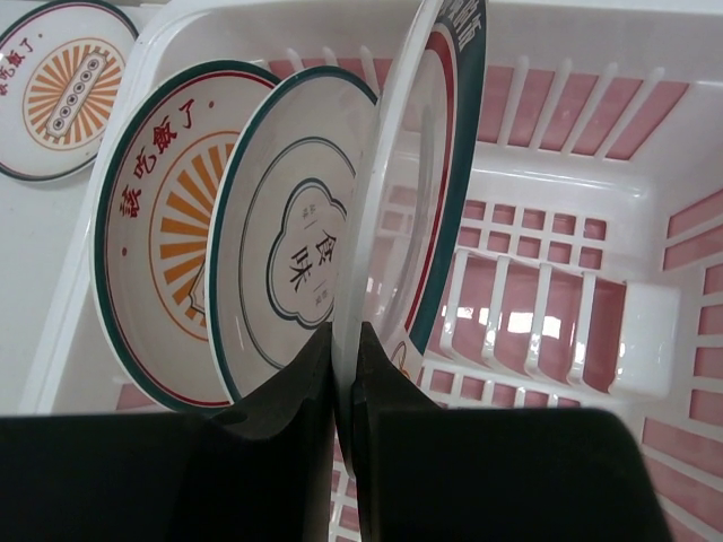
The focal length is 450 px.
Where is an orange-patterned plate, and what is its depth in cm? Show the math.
Location: (164, 172)
Endpoints: (149, 395), (198, 64)
Size in pixels = √((198 - 149)² + (395 - 64)²) = 335 px
Physical size ≈ 14.0 cm
Distance = focal length · physical size / size in pixels = 450 · 14.0 / 335 = 18.8 cm
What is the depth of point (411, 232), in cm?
19.2
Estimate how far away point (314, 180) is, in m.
0.216
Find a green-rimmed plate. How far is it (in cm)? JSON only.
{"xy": [287, 185], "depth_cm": 19.9}
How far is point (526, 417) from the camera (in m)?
0.034
